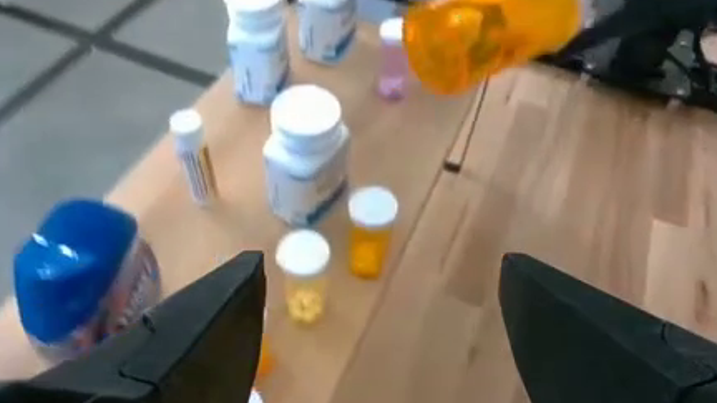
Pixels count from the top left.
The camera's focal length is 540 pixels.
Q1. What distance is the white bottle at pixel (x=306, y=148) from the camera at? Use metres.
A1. About 0.290 m from the camera.

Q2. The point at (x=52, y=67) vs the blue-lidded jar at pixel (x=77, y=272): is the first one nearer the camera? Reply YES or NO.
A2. NO

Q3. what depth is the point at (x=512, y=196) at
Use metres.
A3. Maybe 0.570 m.

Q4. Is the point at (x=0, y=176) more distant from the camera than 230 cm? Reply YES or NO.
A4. NO

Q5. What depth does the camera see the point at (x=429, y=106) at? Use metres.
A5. Close to 0.427 m.

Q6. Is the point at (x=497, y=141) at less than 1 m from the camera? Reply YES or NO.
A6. YES

